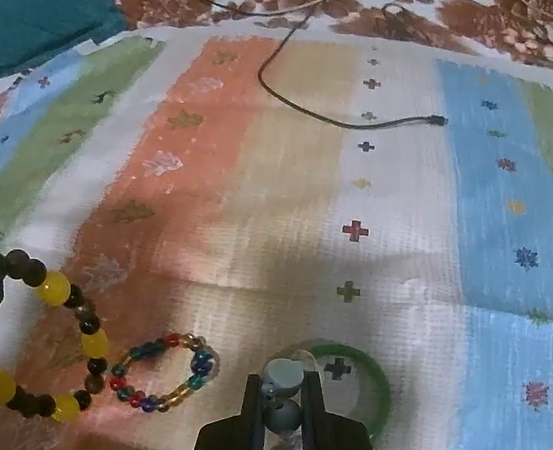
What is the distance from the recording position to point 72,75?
1.798 ft

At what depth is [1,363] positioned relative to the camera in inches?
10.25

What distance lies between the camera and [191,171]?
0.387 meters

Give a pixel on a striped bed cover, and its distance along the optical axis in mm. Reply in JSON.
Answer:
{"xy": [497, 196], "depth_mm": 345}

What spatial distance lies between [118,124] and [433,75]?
383 millimetres

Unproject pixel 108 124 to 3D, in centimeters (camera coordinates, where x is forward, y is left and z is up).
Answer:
(45.2, 19.2, 12.0)

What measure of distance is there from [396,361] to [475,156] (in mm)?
235

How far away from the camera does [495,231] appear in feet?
1.044

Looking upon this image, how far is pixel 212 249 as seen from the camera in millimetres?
325

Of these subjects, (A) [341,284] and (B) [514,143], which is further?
(B) [514,143]

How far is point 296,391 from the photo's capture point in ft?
0.365

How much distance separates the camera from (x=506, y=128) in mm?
415

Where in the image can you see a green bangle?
[368,382]

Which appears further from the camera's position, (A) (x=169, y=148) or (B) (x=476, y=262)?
(A) (x=169, y=148)

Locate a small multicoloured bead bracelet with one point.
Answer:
(165, 374)

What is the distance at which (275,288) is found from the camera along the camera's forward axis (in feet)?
0.976

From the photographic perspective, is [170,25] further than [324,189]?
Yes

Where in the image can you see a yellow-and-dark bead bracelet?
(64, 332)

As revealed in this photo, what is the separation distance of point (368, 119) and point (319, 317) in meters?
0.233

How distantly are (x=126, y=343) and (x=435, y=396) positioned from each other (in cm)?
21.1

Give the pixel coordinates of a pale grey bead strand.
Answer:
(279,382)

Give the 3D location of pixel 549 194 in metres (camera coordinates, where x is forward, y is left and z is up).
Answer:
(0.346, -0.261, 0.038)
